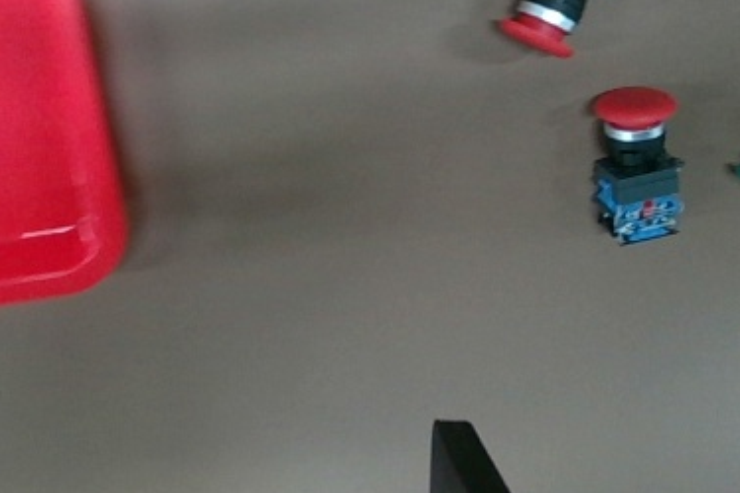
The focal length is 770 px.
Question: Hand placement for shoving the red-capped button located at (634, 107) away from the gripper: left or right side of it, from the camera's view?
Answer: Left.

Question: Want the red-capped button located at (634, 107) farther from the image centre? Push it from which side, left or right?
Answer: Left.

